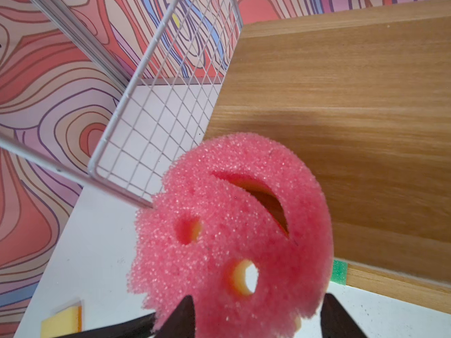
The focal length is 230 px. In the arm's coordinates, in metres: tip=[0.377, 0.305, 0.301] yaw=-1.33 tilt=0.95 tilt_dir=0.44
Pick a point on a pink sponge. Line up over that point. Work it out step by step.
Pink sponge: pixel (209, 229)
Spot straight below the gripper: (260, 307)
Offset right in the picture ≈ -0.026 m
Offset up in the picture ≈ 0.032 m
Picture right, in the arm's axes = (cos(yaw), sin(yaw)) = (cos(-1.33), sin(-1.33)) = (0.238, -0.971)
Picture up, in the arm's axes = (-sin(yaw), cos(yaw)) = (0.971, 0.238)
Move = offset right × picture right + offset up × picture up = -0.026 × (0.238, -0.971) + 0.032 × (0.971, 0.238) = (0.025, 0.033) m
Goal = tip + move = (0.377, 0.305) + (0.025, 0.033) = (0.402, 0.338) m
Distance to move = √(0.025² + 0.033²) = 0.041 m
Lined up before the move (within 0.02 m)? 0.041 ≥ 0.02, so no
